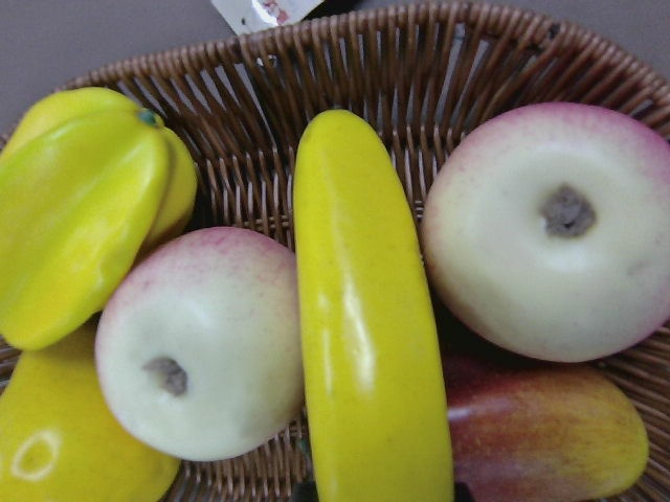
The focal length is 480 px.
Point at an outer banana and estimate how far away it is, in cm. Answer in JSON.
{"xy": [371, 350], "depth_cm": 12.2}
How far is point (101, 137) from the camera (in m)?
0.150
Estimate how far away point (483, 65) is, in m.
0.171
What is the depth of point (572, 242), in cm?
12.6
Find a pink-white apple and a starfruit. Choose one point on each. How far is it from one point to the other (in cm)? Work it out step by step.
Pink-white apple: at (545, 229), depth ≈ 12.8 cm
Starfruit: at (98, 182), depth ≈ 15.2 cm
Gap across the image ≈ 13.1 cm
Depth gap = 15.2 - 12.8 = 2.4 cm
Straight-line distance = √(gap across the image² + depth gap²) = √(13.1² + 2.4²) = 13.3 cm
